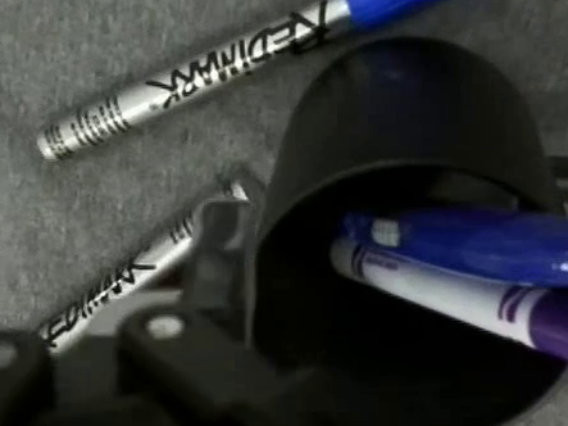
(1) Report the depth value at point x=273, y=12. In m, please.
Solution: about 0.298 meters
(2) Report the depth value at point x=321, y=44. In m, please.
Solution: about 0.291 meters
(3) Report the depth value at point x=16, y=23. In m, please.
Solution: about 0.313 meters
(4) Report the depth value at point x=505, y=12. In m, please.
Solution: about 0.287 meters
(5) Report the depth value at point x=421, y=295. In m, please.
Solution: about 0.232 meters
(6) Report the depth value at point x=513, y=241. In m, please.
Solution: about 0.197 meters
